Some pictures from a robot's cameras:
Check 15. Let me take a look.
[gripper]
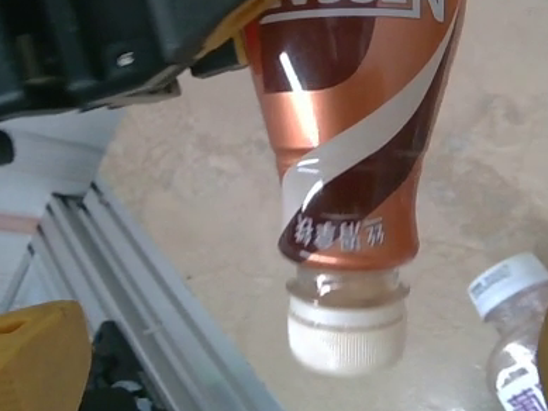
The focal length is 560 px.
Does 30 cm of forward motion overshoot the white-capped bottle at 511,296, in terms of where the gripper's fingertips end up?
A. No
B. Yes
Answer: B. Yes
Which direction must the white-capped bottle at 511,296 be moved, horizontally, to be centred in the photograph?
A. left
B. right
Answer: A. left
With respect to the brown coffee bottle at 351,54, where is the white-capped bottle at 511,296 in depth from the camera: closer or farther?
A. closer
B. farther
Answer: B. farther
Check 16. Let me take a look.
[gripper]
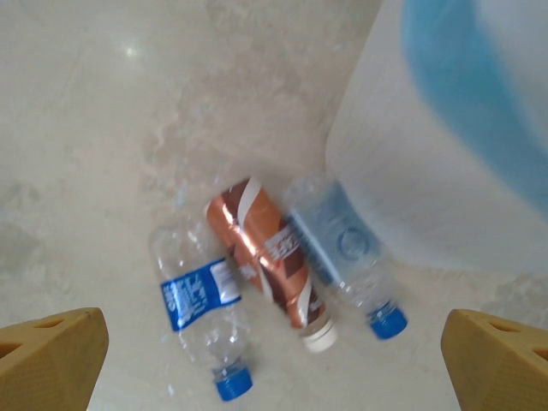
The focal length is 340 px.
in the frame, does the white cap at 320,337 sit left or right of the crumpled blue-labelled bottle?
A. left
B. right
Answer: B. right
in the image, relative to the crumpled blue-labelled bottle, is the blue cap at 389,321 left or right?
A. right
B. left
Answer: A. right
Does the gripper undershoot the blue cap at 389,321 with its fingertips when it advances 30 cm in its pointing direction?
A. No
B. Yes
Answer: A. No
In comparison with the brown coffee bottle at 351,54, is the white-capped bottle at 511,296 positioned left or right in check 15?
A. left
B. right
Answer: B. right
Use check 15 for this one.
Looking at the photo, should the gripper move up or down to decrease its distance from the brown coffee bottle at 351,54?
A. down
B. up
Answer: B. up
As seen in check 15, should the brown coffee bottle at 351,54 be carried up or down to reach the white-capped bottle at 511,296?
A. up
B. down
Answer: B. down
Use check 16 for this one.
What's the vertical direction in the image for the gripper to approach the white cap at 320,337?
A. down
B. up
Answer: A. down
